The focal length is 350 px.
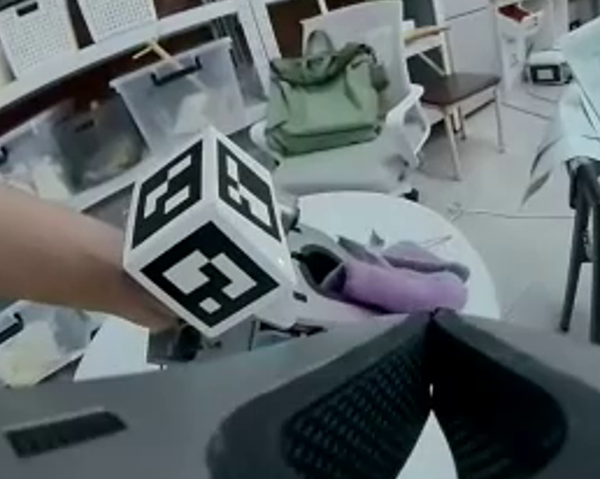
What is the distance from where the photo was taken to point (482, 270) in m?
0.320

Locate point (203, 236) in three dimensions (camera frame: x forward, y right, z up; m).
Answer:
(0.177, -0.045, 0.001)

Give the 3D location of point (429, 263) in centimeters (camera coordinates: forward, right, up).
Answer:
(31.6, 11.6, -2.6)

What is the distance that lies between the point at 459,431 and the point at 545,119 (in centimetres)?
219.3

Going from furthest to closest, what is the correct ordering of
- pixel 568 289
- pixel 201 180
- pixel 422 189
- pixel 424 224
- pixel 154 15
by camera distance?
pixel 422 189
pixel 154 15
pixel 568 289
pixel 424 224
pixel 201 180

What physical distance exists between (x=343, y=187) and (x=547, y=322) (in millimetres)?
745

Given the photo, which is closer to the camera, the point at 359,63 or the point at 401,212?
the point at 401,212

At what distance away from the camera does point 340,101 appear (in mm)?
1204

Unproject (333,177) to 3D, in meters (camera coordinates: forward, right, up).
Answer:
(1.112, 0.100, 0.190)

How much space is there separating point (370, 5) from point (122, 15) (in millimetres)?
866

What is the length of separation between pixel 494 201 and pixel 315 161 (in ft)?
2.567

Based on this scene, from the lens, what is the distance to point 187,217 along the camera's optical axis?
0.173m

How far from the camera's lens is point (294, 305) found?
0.233 metres

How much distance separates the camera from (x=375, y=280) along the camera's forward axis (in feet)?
0.882

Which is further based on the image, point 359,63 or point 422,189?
point 422,189

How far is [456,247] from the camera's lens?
361mm

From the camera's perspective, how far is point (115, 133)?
48.58 inches

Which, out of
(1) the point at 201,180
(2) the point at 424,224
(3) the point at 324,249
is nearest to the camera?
(1) the point at 201,180

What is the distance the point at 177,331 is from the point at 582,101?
66.3 cm

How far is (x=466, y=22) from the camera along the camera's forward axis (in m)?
1.642

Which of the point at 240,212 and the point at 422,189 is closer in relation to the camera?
the point at 240,212

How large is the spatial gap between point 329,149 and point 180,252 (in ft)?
3.647

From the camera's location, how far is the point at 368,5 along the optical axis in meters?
1.082
